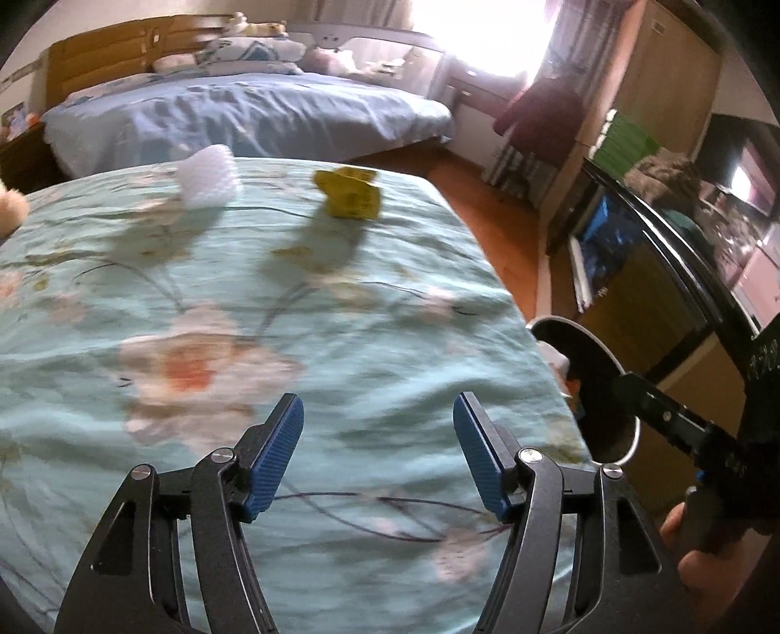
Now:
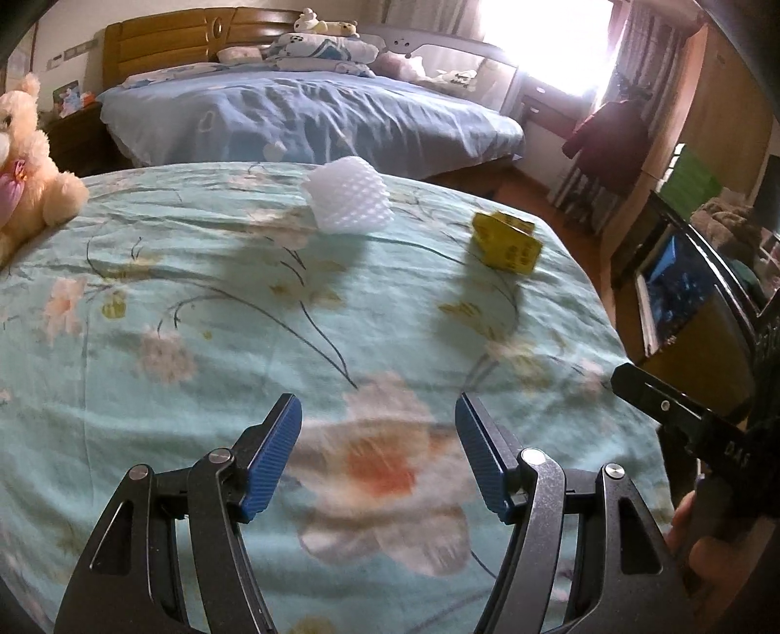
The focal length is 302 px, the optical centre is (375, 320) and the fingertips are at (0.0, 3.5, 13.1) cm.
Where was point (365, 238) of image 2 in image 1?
[223, 208]
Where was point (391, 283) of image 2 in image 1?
[233, 238]
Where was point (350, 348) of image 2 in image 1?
[186, 287]
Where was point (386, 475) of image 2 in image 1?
[190, 374]
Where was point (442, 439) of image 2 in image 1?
[244, 349]
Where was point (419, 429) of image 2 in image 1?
[223, 340]
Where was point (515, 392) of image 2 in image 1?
[331, 313]
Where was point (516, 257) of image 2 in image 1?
[357, 204]
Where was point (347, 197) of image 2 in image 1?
[200, 176]
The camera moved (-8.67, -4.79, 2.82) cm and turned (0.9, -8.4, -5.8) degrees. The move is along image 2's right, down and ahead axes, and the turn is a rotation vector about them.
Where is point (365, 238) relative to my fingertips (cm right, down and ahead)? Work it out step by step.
Match in image 1: (223, 208)
Lens distortion: too large to triangulate
Depth ≈ 23.7 cm
Right of the camera ≈ -0.8 cm
Down from the camera ≈ -6.7 cm
Offset = (right, down, depth) - fingertips = (-0.8, -6.7, 23.7) - (0.0, 3.5, 13.1) = (-0.8, -10.2, 10.6) cm
Between the fingers? no
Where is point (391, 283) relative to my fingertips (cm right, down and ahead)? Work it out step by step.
Match in image 1: (233, 238)
Lens distortion: too large to triangulate
Depth ≈ 20.9 cm
Right of the camera = (x - centre x) × depth / focal length = (391 - 375) × 20.9 / 302 = 1.1 cm
Down from the camera = (y - centre y) × depth / focal length = (283 - 320) × 20.9 / 302 = -2.6 cm
Offset = (right, down, depth) - fingertips = (1.1, -2.6, 20.9) - (0.0, 3.5, 13.1) = (1.1, -6.1, 7.8) cm
Between the fingers? no
